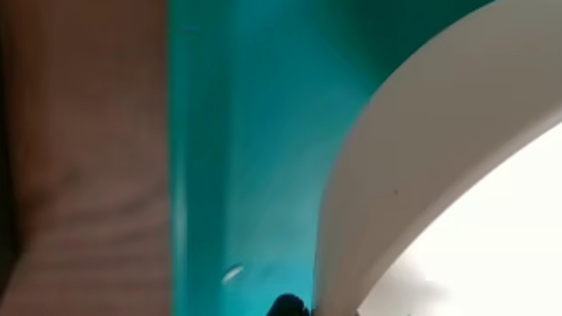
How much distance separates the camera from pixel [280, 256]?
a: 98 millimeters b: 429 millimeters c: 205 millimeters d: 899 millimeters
c
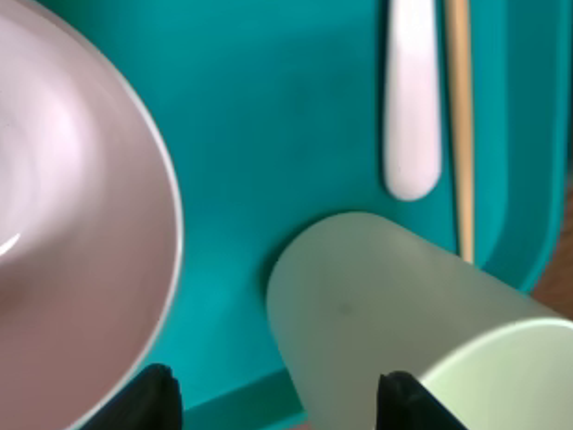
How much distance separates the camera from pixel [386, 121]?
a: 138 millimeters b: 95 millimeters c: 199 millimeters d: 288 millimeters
c
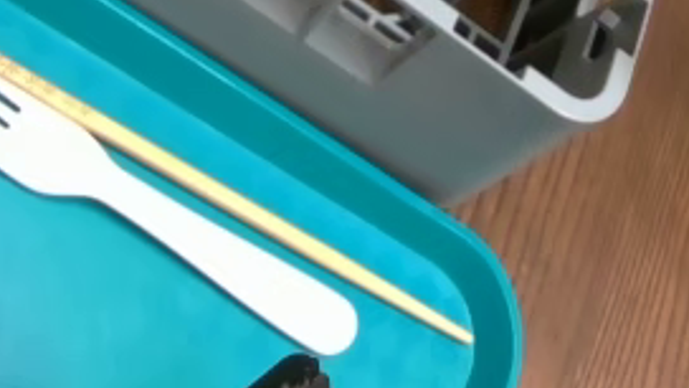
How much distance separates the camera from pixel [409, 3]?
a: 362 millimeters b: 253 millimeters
b
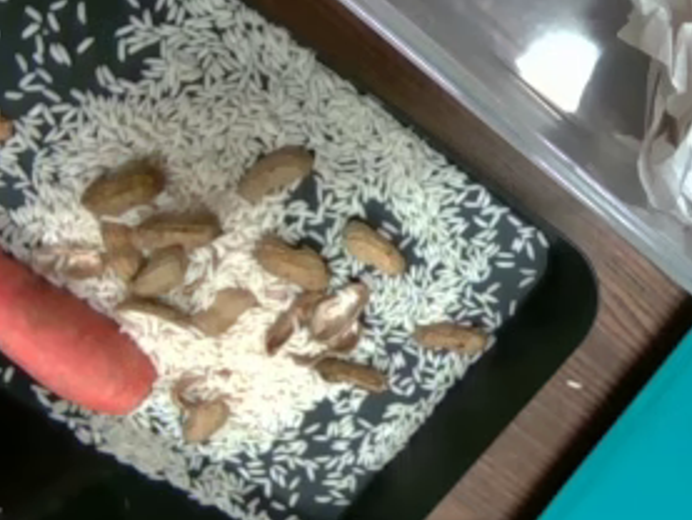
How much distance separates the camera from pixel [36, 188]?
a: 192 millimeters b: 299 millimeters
b
